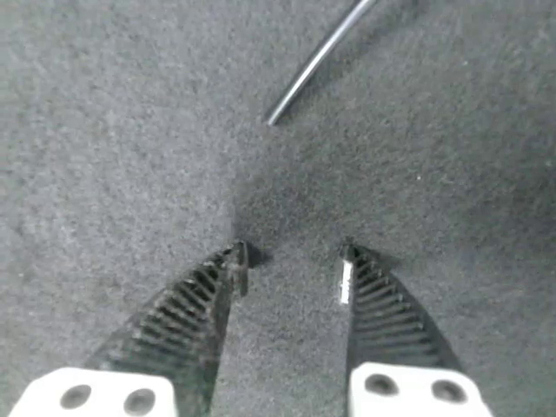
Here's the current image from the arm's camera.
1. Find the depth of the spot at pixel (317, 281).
5.0 inches
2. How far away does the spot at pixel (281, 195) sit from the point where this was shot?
4.5 inches
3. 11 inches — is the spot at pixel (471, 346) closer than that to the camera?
yep
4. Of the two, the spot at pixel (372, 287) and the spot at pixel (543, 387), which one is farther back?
the spot at pixel (543, 387)
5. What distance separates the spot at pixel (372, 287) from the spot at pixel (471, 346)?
2.3 inches
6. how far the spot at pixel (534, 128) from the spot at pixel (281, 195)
2.8 inches
